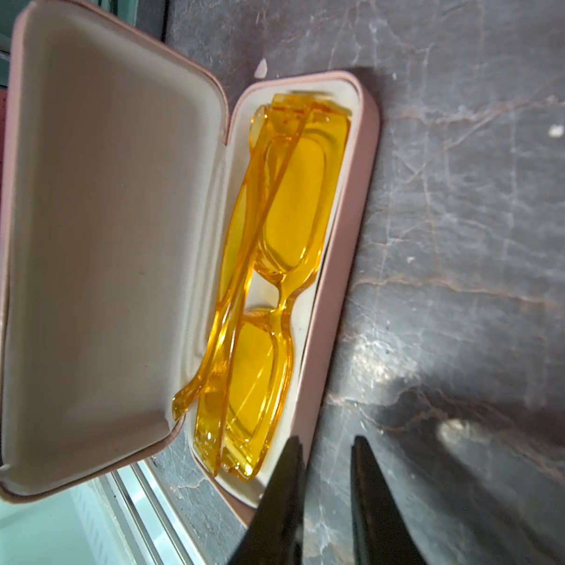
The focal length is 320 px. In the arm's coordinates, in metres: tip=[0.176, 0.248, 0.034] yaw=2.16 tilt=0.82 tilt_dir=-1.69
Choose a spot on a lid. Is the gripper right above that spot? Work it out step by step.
Lid: at (115, 201)
Where the gripper would land: (369, 430)
Gap right in the picture ≈ -0.074 m
Gap up in the picture ≈ 0.076 m
Picture right, in the arm's axes = (cos(yaw), sin(yaw)) = (cos(2.16), sin(2.16)) = (-0.556, 0.831)
Picture up, in the arm's axes = (-sin(yaw), cos(yaw)) = (-0.831, -0.556)
Move = gap right × picture right + gap up × picture up = -0.074 × (-0.556, 0.831) + 0.076 × (-0.831, -0.556) = (-0.022, -0.104) m
Target = tip + move = (0.176, 0.248) + (-0.022, -0.104) = (0.154, 0.144) m
Length of the move = √((-0.022)² + (-0.104)²) = 0.106 m
Lined up (within 0.02 m)? 0.106 ≥ 0.02, so no
